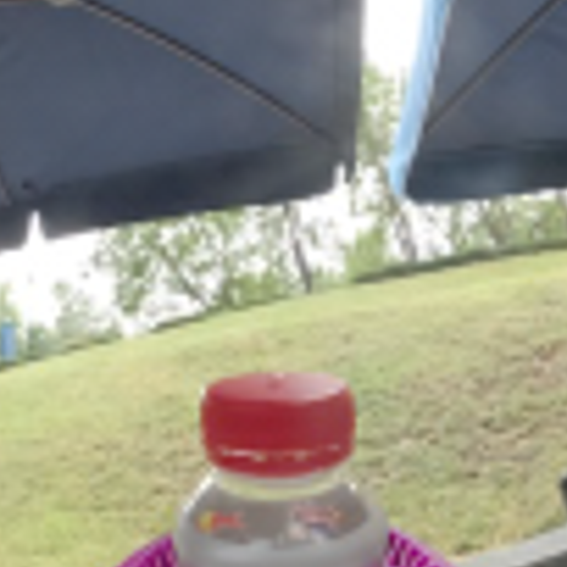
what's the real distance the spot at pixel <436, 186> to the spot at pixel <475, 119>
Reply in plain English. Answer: The spot at pixel <475, 119> lies at a distance from the spot at pixel <436, 186> of about 1.1 ft.
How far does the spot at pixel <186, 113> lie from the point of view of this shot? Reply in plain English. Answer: From the lens, the spot at pixel <186, 113> is about 5.3 ft away.
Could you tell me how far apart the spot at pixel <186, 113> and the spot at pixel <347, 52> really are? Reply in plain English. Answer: The distance separating the spot at pixel <186, 113> and the spot at pixel <347, 52> is roughly 1.9 ft.
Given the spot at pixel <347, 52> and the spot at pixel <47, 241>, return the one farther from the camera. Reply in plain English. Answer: Seen from the camera, of the spot at pixel <347, 52> and the spot at pixel <47, 241> the further one is the spot at pixel <47, 241>.
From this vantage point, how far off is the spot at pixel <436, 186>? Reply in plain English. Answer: The spot at pixel <436, 186> appears at a camera distance of 5.8 ft.
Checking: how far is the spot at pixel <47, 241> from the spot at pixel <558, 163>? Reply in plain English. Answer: The real-world distance between the spot at pixel <47, 241> and the spot at pixel <558, 163> is approximately 7.0 ft.
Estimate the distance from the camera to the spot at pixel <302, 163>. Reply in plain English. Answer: The picture puts the spot at pixel <302, 163> at a depth of 5.7 ft.
